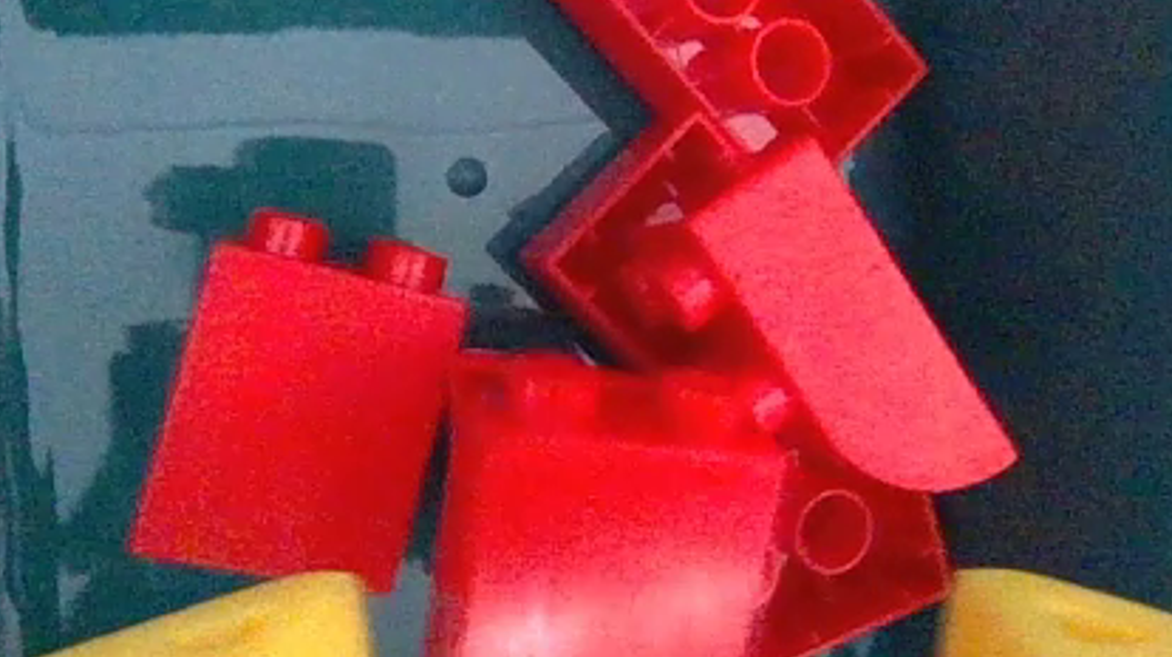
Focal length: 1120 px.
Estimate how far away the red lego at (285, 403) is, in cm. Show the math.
True size ~ 3.1 cm
Endpoints: (180, 375), (432, 442)
Size in the image = sqrt((432 - 180)**2 + (442 - 375)**2) = 261 px
Depth = focal length * true size / size in the image = 1120 * 3.1 / 261 = 13.3 cm
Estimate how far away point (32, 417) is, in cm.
15.3
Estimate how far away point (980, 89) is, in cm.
17.2
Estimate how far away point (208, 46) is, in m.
0.161
